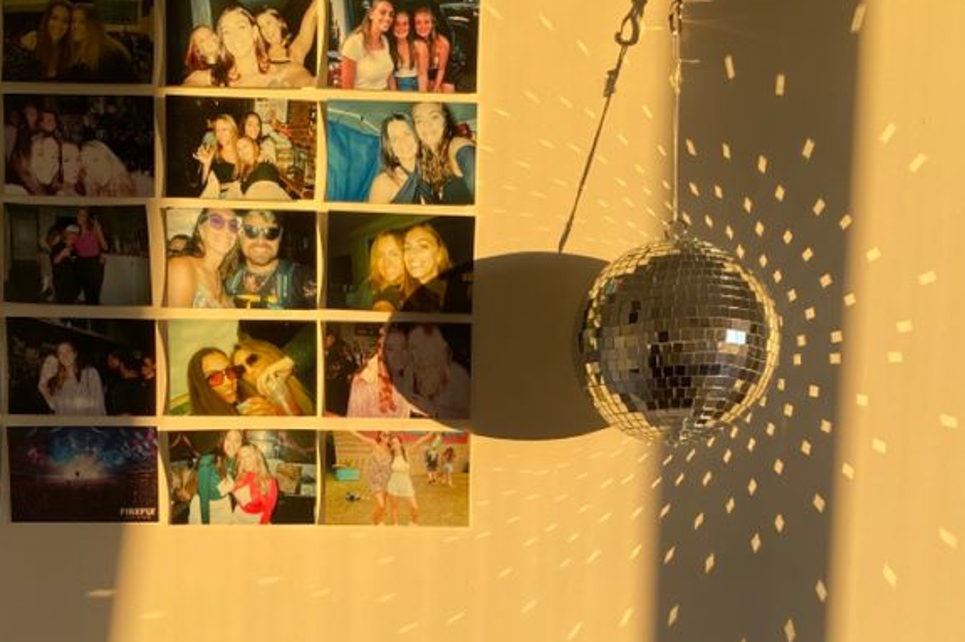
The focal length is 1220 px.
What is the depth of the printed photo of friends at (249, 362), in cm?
148.2
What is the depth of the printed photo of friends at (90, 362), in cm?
147.9
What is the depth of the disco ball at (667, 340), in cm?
127.3
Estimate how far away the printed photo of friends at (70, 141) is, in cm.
145.6
